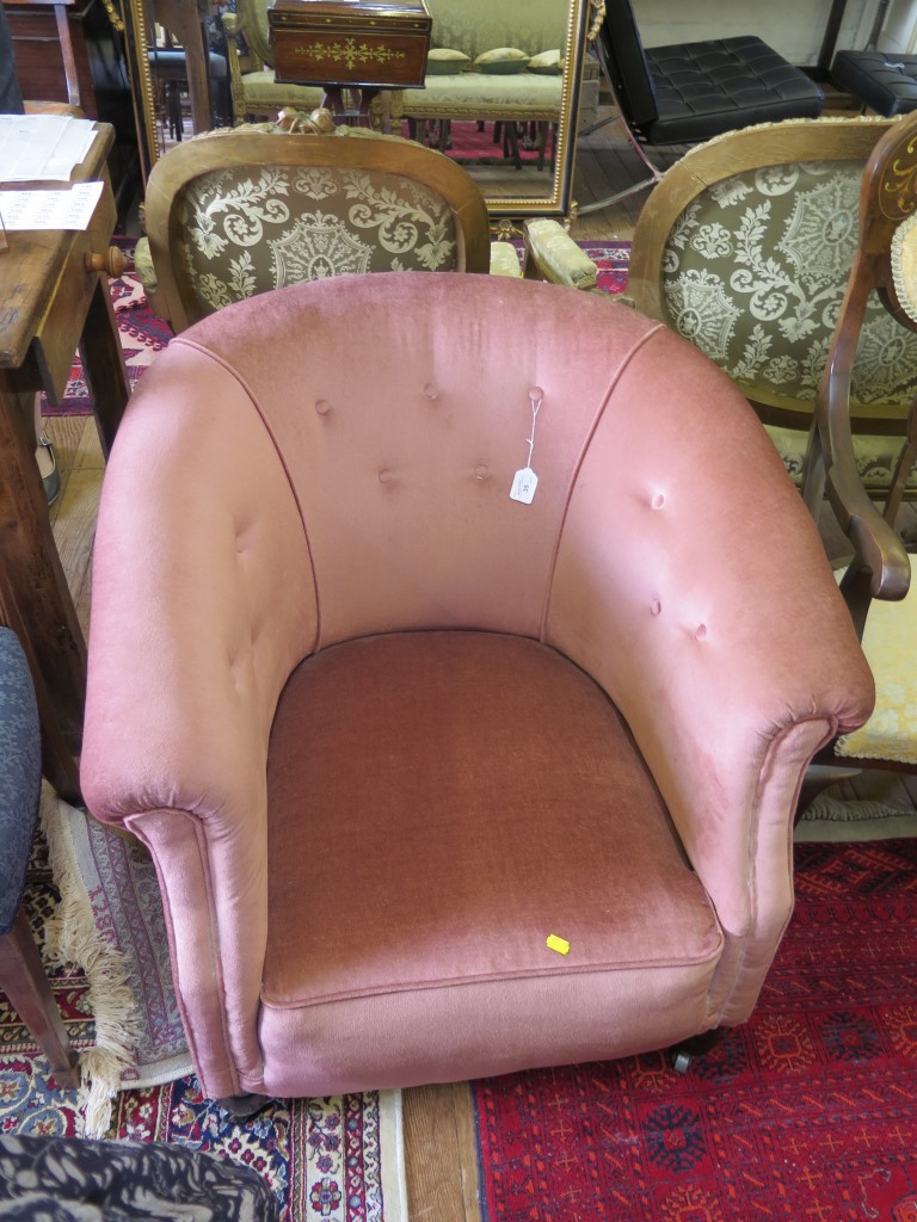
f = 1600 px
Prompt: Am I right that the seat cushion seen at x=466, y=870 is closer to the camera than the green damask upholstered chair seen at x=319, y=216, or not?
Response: Yes.

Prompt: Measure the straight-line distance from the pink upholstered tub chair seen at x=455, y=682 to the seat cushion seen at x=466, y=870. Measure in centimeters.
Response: 27.9

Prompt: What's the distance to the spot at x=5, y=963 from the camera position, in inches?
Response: 73.9

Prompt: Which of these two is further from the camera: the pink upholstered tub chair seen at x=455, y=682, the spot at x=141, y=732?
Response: pink upholstered tub chair seen at x=455, y=682

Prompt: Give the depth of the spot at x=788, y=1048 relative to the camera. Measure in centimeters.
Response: 207.9

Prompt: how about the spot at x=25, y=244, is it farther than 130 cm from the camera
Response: Yes.

